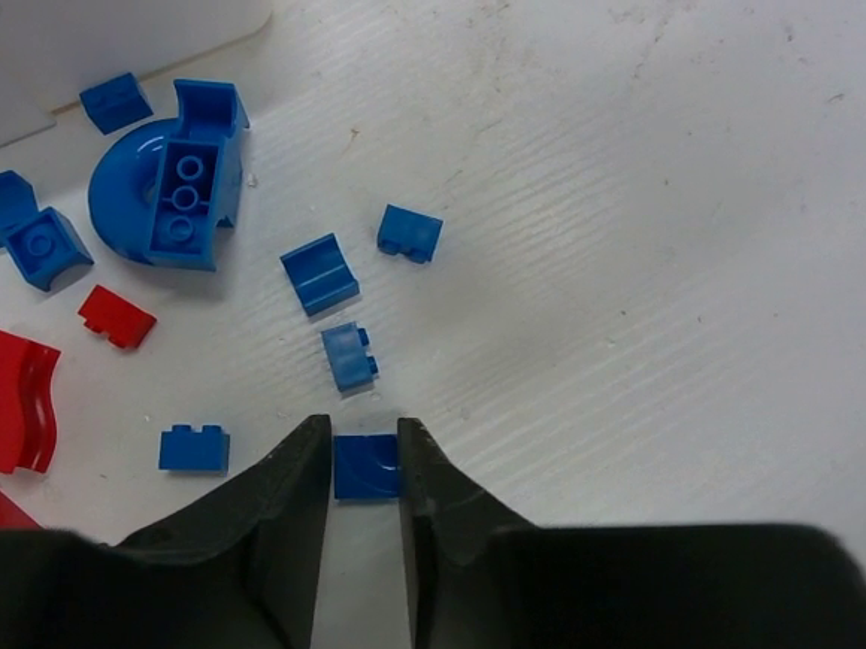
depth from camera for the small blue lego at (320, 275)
I'd say 15.7cm.

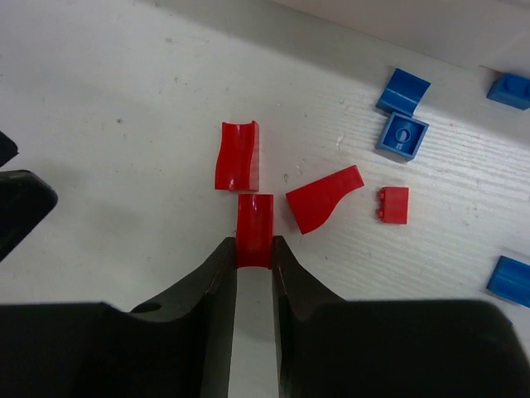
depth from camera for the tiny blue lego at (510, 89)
I'd say 12.8cm.

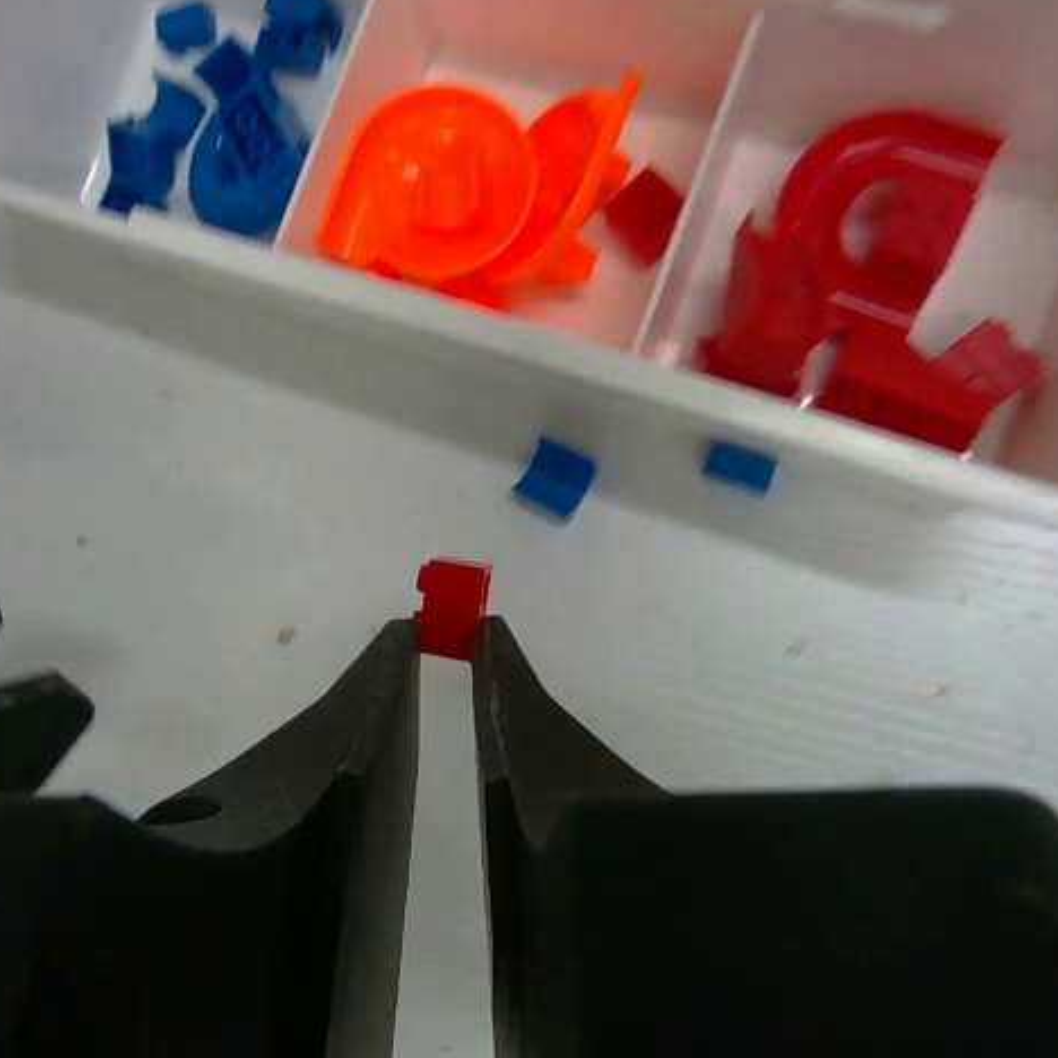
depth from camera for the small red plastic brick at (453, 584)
I'd say 14.5cm.

